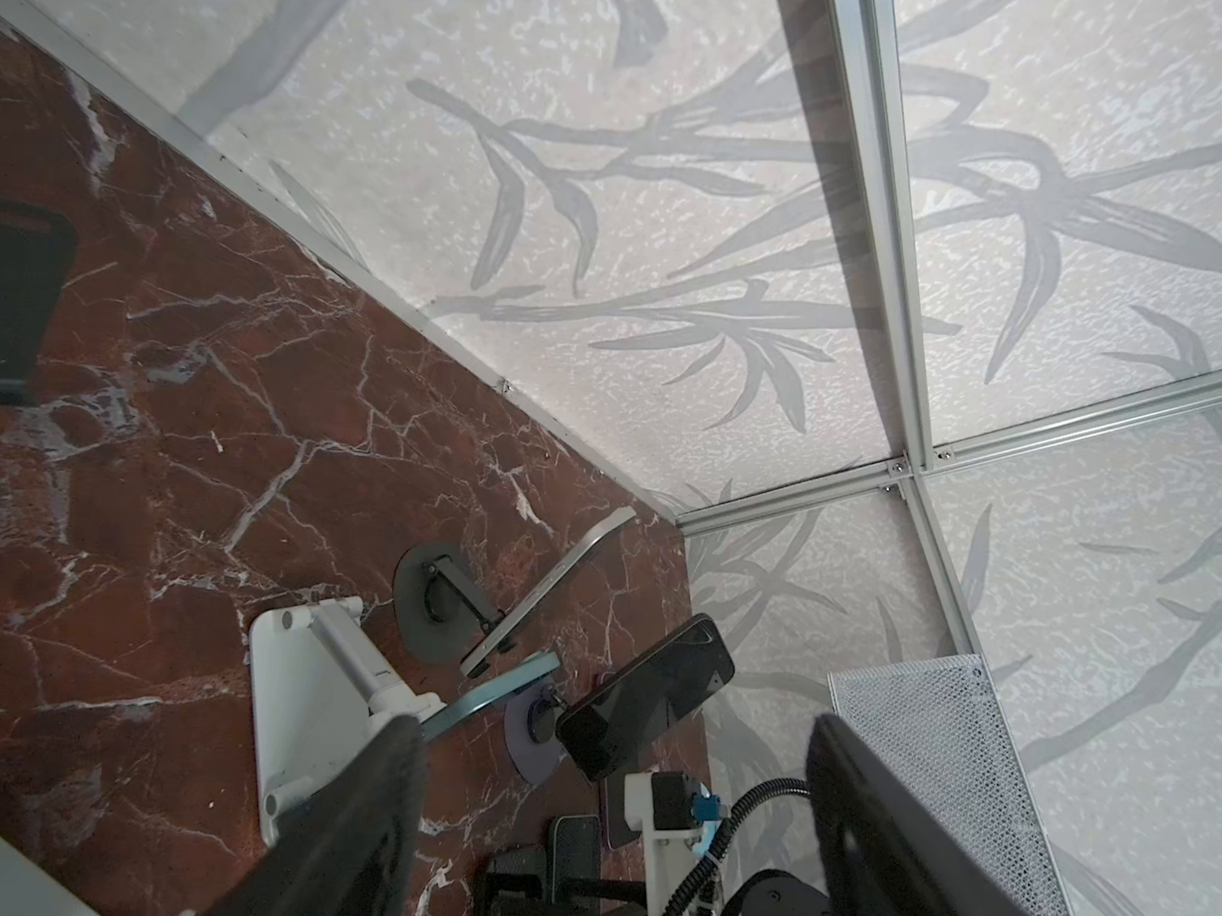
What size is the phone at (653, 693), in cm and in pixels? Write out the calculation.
Real span ≈ 14.5 cm
Opposite edges: (572, 757), (722, 641)
Span in pixels = √((722 - 572)² + (757 - 641)²) = 190 px
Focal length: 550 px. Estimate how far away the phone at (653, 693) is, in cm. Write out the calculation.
Depth = focal length · real span / span in pixels = 550 · 14.5 / 190 = 42.0 cm
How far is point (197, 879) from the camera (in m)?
0.247
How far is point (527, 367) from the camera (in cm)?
60.1
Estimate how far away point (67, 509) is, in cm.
24.2
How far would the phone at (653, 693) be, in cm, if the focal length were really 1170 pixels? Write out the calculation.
Depth = focal length · real span / span in pixels = 1170 · 14.5 / 190 = 89.3 cm
